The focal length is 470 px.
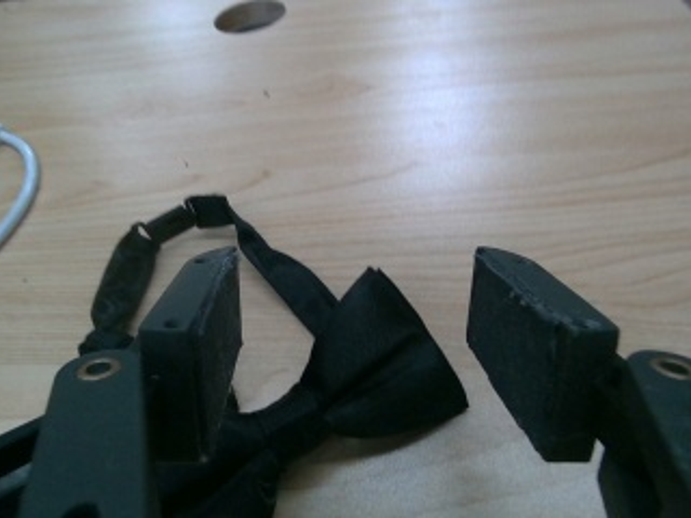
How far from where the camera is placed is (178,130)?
238 millimetres

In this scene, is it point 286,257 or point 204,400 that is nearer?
point 204,400

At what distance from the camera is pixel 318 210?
0.632 ft

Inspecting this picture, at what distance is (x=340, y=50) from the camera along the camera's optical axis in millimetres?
270

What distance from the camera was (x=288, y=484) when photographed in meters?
0.129

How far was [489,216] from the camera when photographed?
182mm

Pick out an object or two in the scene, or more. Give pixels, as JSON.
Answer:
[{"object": "bow tie", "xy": [370, 357]}]

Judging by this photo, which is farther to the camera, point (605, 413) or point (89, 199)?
point (89, 199)

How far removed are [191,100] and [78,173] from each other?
0.072 metres

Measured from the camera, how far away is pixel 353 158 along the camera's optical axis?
0.210m

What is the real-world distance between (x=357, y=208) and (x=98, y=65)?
0.219 m

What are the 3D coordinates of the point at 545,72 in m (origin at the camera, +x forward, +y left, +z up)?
(0.237, -0.099, 0.093)

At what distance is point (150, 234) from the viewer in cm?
17.8

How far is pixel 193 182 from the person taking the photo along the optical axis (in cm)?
21.1

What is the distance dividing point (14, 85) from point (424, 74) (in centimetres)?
25.8

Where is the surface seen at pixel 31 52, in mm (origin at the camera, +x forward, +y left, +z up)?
(315, 221, 145)

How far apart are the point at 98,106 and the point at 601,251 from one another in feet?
0.860

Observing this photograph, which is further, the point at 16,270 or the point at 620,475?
the point at 16,270
